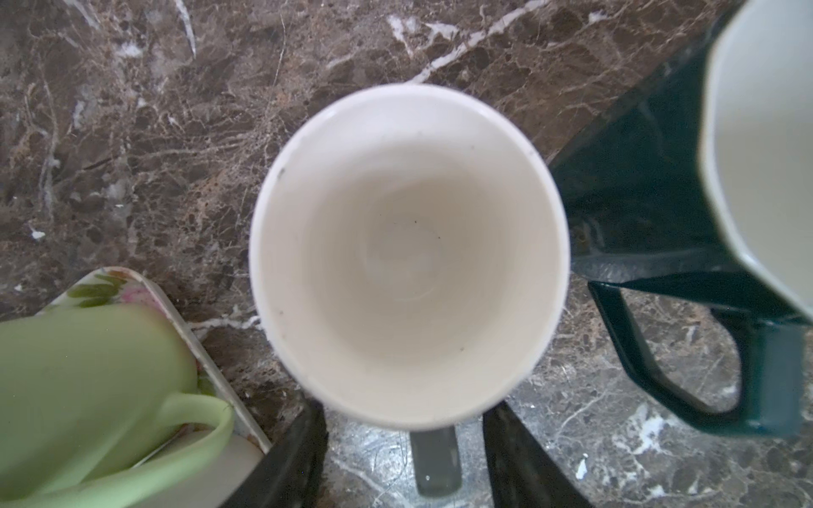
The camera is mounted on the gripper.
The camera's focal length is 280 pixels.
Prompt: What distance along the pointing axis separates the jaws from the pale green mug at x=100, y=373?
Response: 25 mm

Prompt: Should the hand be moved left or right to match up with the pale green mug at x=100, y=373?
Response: Left

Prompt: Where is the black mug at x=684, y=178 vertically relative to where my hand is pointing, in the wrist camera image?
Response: Up: 72 mm

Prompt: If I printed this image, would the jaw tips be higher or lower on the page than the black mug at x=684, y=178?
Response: Lower

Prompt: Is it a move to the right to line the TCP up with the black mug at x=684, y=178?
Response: Yes

